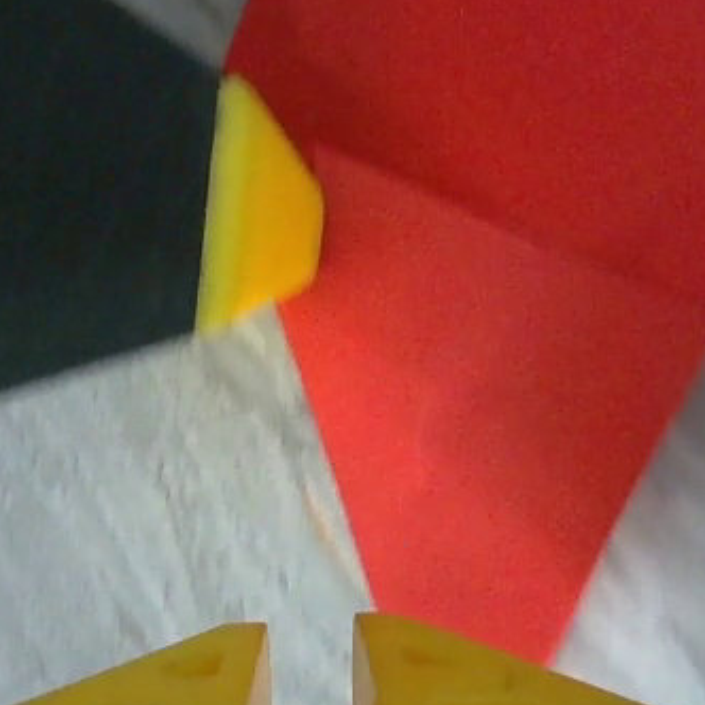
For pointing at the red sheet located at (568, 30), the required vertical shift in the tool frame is up.
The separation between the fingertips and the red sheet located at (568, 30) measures 9.8 cm.
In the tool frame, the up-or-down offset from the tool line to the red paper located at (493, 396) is 0.7 cm up.
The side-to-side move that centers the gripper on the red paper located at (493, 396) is 3.0 cm to the right.
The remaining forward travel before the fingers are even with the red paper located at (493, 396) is 4.9 cm.
